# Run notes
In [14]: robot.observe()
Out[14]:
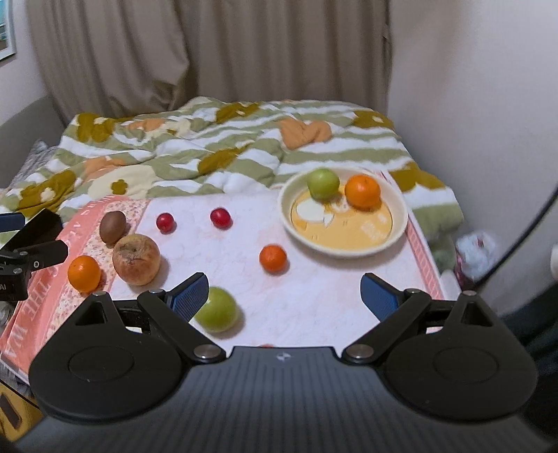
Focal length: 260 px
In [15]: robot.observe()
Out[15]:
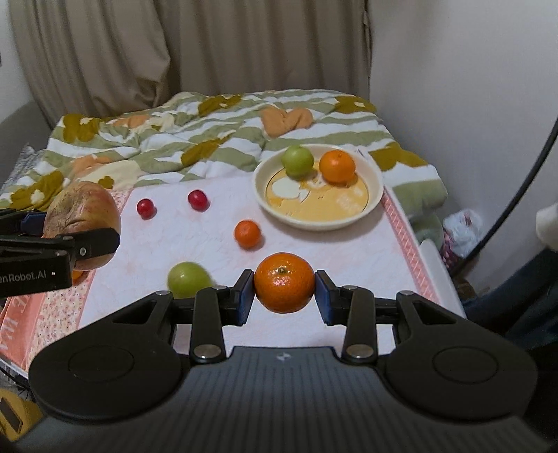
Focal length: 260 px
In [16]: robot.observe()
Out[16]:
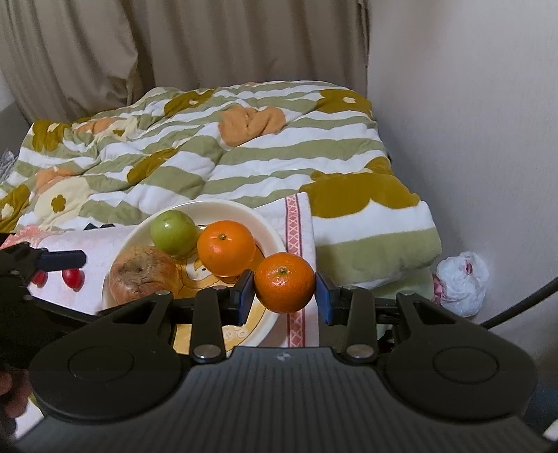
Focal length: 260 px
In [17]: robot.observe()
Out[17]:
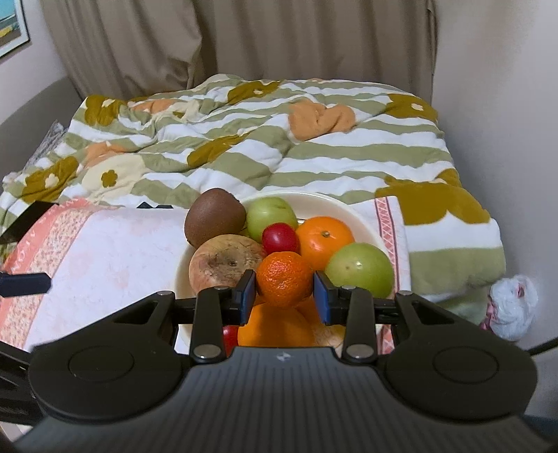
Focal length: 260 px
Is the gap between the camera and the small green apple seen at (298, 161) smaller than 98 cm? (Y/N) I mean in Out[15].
Y
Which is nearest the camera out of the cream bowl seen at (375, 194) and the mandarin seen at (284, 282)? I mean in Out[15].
mandarin
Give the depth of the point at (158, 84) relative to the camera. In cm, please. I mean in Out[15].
118.5
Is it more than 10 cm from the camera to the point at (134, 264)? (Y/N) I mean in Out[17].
Y
